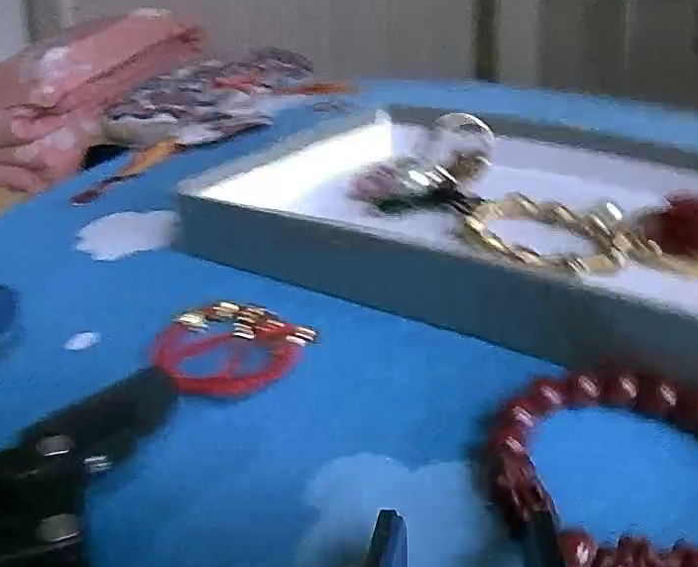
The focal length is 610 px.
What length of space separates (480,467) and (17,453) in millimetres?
116

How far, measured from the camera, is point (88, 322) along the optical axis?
252mm

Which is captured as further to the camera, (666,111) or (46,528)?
(666,111)

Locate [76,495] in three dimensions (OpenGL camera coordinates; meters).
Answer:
(-0.062, -0.044, -0.121)

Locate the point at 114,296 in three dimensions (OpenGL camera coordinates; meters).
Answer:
(-0.109, -0.003, -0.270)

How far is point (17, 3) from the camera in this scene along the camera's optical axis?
1.955 m

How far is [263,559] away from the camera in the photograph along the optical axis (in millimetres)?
134

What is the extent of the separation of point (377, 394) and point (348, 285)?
0.187 ft

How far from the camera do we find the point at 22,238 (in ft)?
1.235

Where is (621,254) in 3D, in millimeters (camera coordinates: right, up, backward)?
(107, 14, -228)

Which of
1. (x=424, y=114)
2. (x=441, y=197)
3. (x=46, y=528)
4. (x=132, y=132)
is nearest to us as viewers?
(x=46, y=528)

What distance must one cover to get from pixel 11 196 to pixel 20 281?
1.036 meters

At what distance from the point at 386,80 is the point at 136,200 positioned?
333 millimetres

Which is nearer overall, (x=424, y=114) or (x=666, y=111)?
(x=424, y=114)

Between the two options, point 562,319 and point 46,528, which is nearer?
point 46,528

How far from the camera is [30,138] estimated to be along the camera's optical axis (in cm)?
112.9

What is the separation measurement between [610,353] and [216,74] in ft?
3.055

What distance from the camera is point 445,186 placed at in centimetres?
29.7

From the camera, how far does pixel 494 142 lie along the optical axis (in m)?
0.351

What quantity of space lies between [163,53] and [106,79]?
17.4 centimetres

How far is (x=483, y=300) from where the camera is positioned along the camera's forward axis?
0.192 metres

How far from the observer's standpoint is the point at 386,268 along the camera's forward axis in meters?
0.213

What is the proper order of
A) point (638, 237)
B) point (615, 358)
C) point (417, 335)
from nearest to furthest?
point (615, 358) < point (417, 335) < point (638, 237)
